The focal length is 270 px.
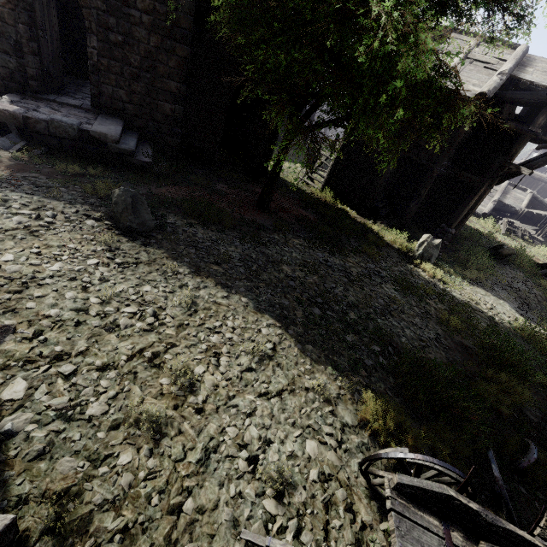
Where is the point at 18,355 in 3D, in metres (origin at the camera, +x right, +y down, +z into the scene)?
(-3.20, 1.04, 3.44)

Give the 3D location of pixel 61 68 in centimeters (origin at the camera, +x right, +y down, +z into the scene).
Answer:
(-831, -804, 1074)

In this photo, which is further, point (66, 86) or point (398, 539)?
point (66, 86)

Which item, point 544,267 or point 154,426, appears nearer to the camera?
point 154,426

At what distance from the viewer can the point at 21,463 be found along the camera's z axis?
2643mm

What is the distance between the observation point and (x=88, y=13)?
29.6 ft

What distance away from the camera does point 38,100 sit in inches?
385

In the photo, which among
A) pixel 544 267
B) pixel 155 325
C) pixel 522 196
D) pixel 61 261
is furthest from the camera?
pixel 522 196

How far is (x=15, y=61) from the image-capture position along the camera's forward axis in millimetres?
9250

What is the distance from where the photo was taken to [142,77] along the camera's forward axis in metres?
10.5

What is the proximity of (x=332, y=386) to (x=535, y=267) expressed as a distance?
23.7 metres

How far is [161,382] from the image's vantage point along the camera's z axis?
12.4ft

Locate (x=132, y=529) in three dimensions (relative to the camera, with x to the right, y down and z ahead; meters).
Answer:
(-1.31, 2.39, 2.55)

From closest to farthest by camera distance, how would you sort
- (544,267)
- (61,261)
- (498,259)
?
(61,261), (498,259), (544,267)

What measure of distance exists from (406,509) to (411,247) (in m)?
12.6

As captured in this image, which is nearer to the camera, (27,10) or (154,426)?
(154,426)

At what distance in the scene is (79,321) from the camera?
4133mm

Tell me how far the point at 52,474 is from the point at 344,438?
3567mm

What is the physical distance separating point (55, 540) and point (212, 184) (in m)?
11.3

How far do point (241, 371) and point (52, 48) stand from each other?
13606mm

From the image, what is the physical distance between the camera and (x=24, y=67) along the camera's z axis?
9.41m

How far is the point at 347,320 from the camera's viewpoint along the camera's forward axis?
22.0 ft

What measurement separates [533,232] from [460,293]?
23.3 meters
